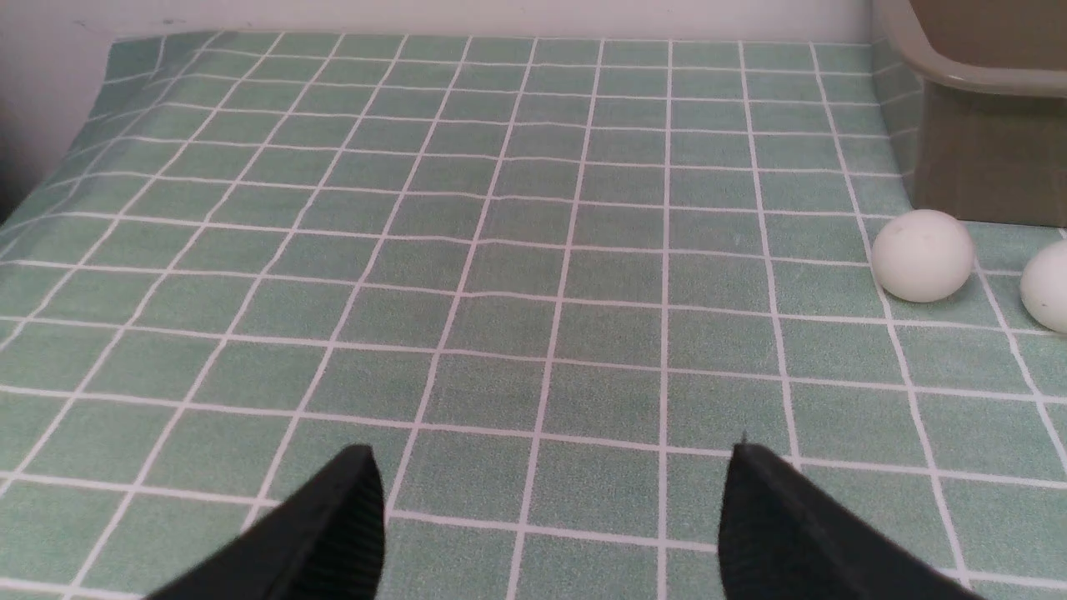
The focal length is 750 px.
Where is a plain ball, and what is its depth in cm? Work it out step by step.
Pixel: (924, 244)
Opposite edges: (923, 209), (923, 302)
Size in pixels = 302 - 209 = 93 px
Physical size ≈ 4.0 cm
Distance = focal length * physical size / size in pixels = 750 * 4.0 / 93 = 32.3 cm
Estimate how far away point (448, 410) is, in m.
0.294
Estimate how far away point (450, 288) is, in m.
0.345
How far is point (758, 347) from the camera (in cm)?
31.3
